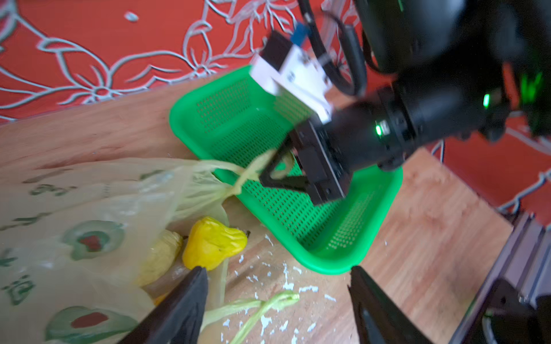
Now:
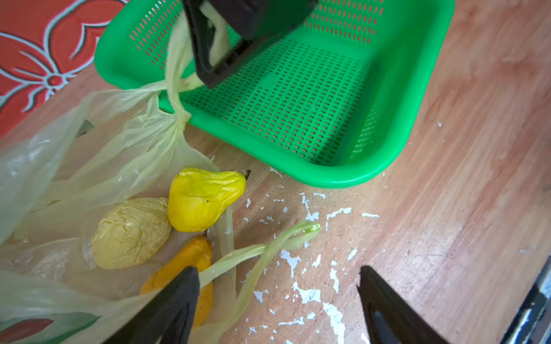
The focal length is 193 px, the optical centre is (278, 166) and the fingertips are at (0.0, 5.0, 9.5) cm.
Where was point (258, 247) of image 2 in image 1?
[255, 301]
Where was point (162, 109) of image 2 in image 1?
[214, 175]
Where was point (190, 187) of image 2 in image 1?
[211, 235]
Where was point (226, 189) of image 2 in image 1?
[233, 244]
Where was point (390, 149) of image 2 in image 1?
[355, 256]
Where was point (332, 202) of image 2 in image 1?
[305, 279]
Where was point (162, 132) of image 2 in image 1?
[210, 191]
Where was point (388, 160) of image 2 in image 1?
[352, 264]
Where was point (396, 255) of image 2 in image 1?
[342, 336]
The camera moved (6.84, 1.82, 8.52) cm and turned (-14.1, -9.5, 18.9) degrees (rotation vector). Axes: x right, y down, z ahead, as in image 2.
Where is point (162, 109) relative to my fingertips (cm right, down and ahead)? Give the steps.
Match in image 1: (214, 175)
Lens distortion: small
With the camera's turn undone = (214, 175) rotated by (14.1, 9.5, -18.9) degrees = (246, 143)
Disparity in x = 246 − 162 = 84 px
Pixels from centre = 246 − 278 = -32 px
Depth = (focal length × move right − pixels from centre × move ahead) / disparity = (193 × 6.84 − (-32) × 8.52) / 84 = (1320.12 − (-272.64)) / 84 = 1592.76 / 84 = 19.0 cm
Right of the camera ≈ -11.5 cm
Down from the camera ≈ -5.2 cm
Offset = (right, down, depth) − fingertips = (-11.5, -5.2, 19.0) − (0.0, 5.0, 9.5) = (-11.5, -10.2, 9.5) cm
Is that point where the fingertips would close? no
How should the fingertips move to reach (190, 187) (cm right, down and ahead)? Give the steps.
Match in image 1: (211, 235)
Lens distortion: small
With the camera's turn undone = (211, 235) rotated by (14.1, 9.5, -18.9) degrees = (264, 195)
Disparity in x = 264 − 190 = 74 px
Pixels from centre = 264 − 278 = -14 px
Depth = (focal length × move right − pixels from centre × move ahead) / disparity = (193 × 6.84 − (-14) × 8.52) / 74 = (1320.12 − (-119.28)) / 74 = 1439.4 / 74 = 19.5 cm
Right of the camera = (x − centre x) × depth / focal length = (190 − 278) × 19.5 / 193 = -8.9 cm
Down from the camera = (y − centre y) × depth / focal length = (187 − 166) × 19.5 / 193 = 2.1 cm
Offset = (right, down, depth) − fingertips = (-8.9, 2.1, 19.5) − (0.0, 5.0, 9.5) = (-8.9, -2.9, 10.0) cm
Is that point where the fingertips would close? no
